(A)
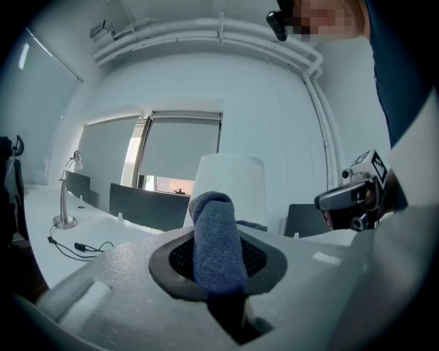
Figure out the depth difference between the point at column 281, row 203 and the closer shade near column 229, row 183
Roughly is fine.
approx. 55 centimeters
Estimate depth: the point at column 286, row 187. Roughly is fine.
approx. 70 centimeters
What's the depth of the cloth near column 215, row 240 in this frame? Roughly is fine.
approx. 6 centimeters
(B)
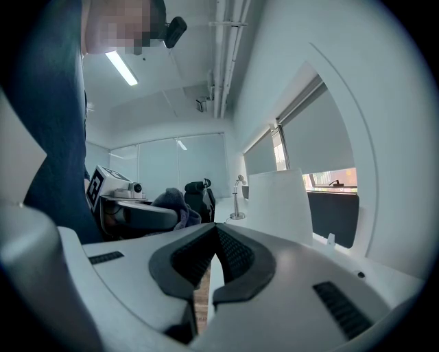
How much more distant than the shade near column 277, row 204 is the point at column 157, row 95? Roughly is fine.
approx. 230 centimeters
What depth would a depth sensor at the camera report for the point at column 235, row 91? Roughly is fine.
approx. 207 centimeters
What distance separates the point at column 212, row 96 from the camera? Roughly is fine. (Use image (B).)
approx. 219 centimeters
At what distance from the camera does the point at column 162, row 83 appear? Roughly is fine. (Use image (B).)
approx. 207 centimeters
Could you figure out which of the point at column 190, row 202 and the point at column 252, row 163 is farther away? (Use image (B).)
the point at column 252, row 163
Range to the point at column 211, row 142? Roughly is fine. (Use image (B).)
approx. 264 centimeters
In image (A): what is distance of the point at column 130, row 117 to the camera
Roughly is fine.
approx. 86 centimeters
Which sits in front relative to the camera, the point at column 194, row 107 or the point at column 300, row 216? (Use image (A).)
the point at column 300, row 216
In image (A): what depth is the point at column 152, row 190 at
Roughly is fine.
approx. 116 centimeters
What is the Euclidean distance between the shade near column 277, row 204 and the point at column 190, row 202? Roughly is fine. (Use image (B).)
approx. 165 centimeters
